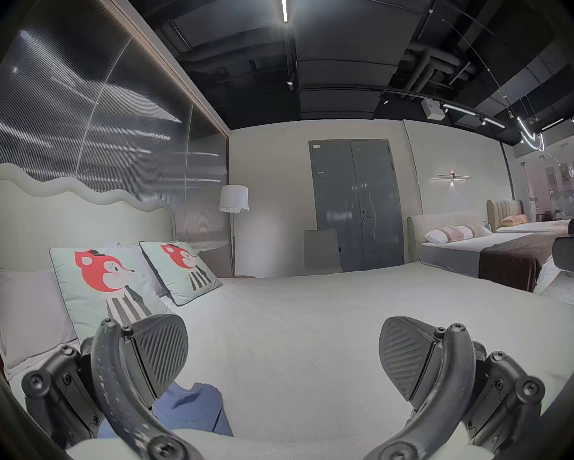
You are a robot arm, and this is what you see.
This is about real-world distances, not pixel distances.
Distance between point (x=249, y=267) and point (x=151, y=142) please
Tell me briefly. Somewhere around 2.2 m.
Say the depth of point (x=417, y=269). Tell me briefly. 1.1 m.
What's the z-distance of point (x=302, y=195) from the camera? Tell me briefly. Its depth is about 2.9 m.
